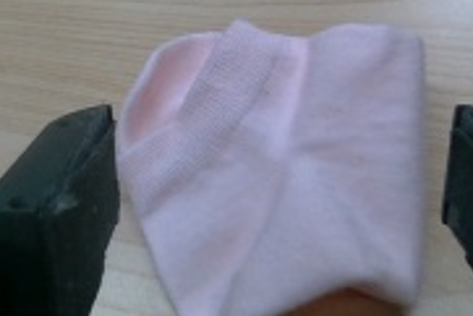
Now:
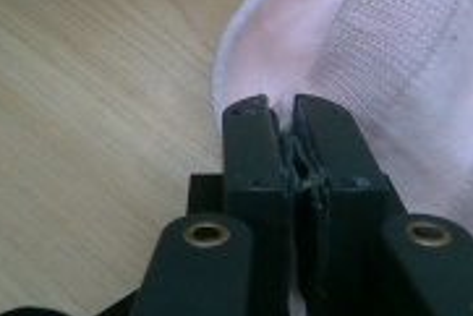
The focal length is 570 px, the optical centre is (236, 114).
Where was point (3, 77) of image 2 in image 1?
out of view
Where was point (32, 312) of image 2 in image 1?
on the gripper
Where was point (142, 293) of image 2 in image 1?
on the gripper
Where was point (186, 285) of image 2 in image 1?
on the gripper
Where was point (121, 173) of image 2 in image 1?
out of view
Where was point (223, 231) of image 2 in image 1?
on the gripper
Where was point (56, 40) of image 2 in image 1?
out of view
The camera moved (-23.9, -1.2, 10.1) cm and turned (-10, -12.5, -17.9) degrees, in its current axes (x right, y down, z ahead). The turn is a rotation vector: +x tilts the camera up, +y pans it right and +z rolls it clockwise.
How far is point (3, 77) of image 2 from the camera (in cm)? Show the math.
Match in image 1: out of view, so can't triangulate
Estimated depth ≈ 14.0 cm
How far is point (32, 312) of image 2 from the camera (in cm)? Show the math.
Match in image 1: it moves with the camera, so can't triangulate
Estimated depth ≈ 6.0 cm
